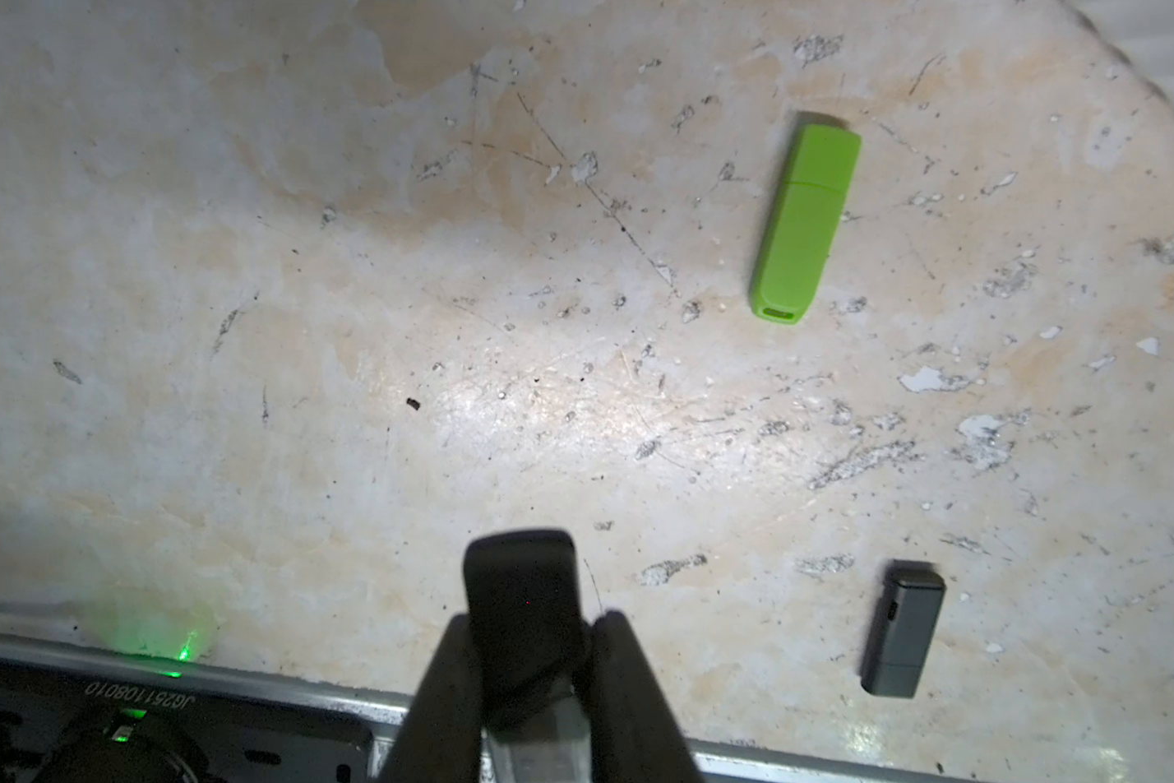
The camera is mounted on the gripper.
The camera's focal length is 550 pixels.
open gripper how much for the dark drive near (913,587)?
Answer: About 2.2 centimetres, judging by the image.
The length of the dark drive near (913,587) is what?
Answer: 5.4 centimetres, roughly.
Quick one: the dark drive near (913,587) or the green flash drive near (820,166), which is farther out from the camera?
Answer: I'd go with the dark drive.
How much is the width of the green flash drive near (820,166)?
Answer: Best guess: 2.1 centimetres.
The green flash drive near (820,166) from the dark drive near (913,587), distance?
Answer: ~15.4 centimetres
